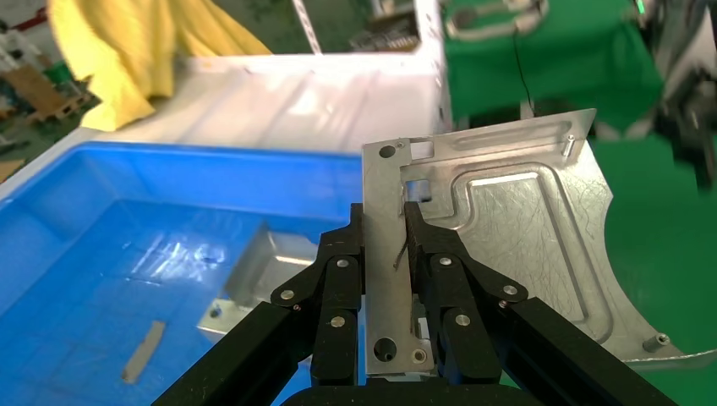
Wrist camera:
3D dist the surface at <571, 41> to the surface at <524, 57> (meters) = 0.20
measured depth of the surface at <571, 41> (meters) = 1.65
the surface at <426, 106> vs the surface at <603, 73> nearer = surface at <426, 106>
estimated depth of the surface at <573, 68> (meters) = 1.73
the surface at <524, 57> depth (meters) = 1.75
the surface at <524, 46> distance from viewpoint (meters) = 1.71
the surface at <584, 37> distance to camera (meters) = 1.63
